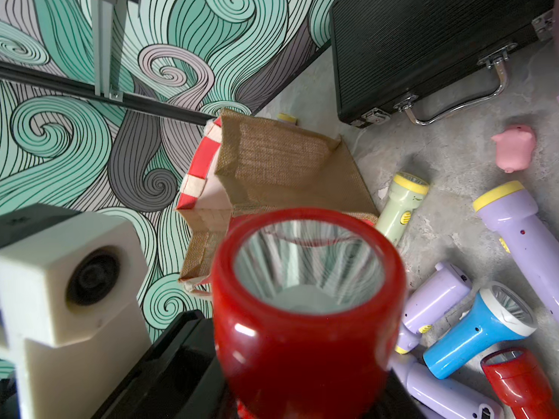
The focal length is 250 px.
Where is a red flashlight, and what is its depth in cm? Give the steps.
Location: (511, 368)
Edges: (501, 400), (545, 375)
Apparent size = √((545 - 501)² + (400 - 375)²) = 51 px
Actual size ≈ 4.3 cm
Depth = focal length · actual size / apparent size = 250 · 4.3 / 51 = 21.1 cm
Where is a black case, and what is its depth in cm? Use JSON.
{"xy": [416, 21], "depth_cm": 31.0}
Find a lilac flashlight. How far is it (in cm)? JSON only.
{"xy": [506, 208], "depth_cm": 24.3}
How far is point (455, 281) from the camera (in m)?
0.279
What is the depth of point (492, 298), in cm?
24.1
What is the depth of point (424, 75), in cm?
30.6
